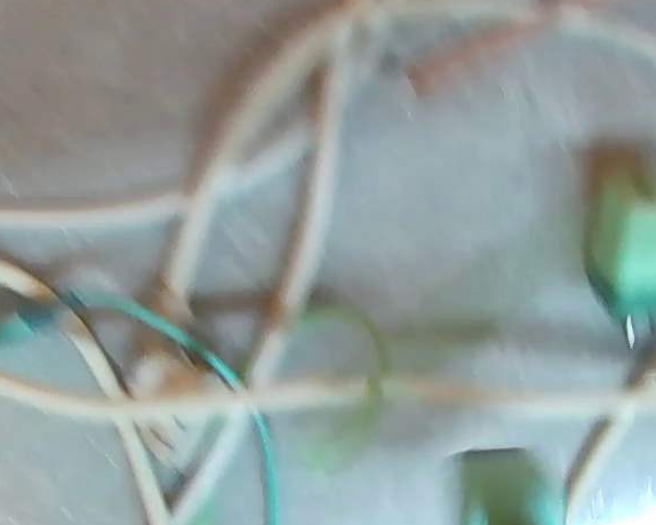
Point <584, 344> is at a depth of 274 millimeters.
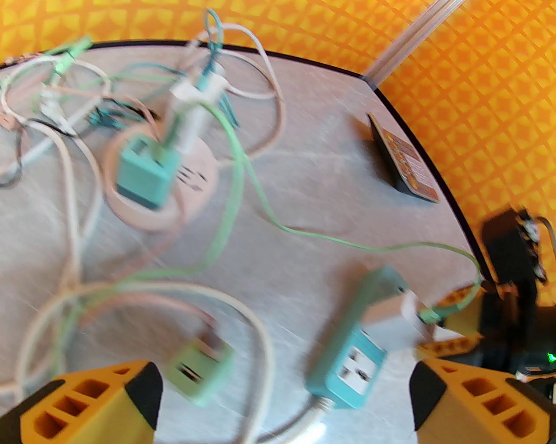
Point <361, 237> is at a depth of 343 millimeters.
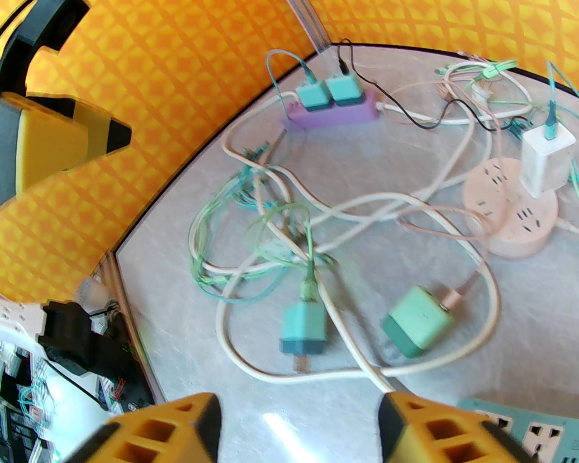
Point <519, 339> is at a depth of 184 millimeters.
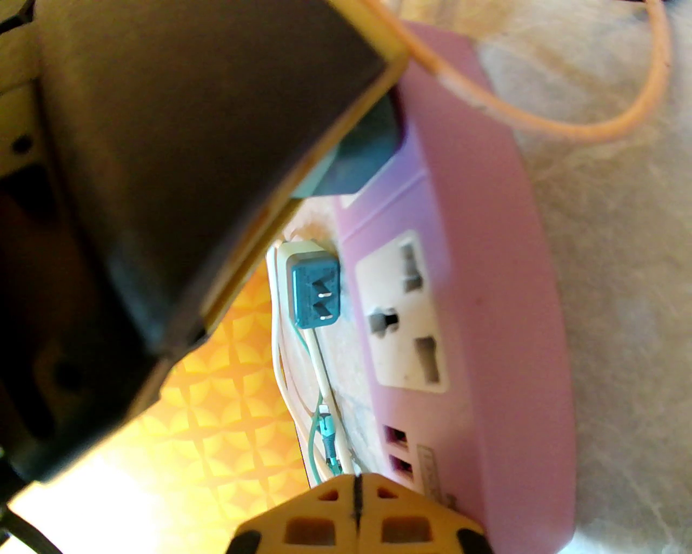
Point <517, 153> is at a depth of 74 millimeters.
